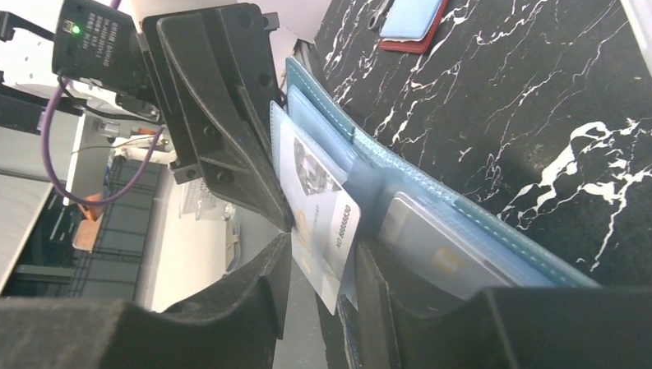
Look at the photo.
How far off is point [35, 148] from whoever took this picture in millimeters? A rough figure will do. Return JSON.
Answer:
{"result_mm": 2832}
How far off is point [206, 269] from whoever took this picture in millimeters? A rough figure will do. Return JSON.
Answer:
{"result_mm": 2468}
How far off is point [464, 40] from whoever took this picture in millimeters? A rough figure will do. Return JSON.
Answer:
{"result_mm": 337}
